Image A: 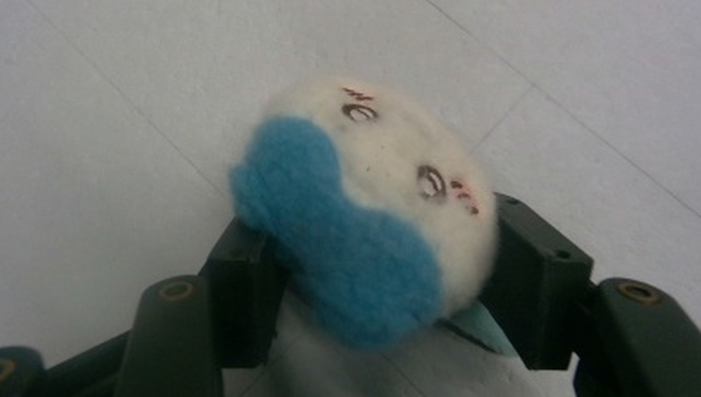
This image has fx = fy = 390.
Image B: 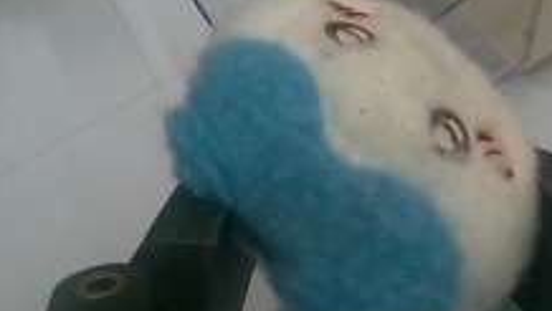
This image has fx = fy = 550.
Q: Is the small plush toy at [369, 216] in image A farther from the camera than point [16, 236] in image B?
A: Nope
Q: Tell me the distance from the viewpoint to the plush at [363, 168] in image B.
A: Approx. 6.5 cm
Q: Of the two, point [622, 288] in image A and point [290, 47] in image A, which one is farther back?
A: Point [290, 47] in image A
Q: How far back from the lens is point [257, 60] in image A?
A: Approx. 12.2 cm
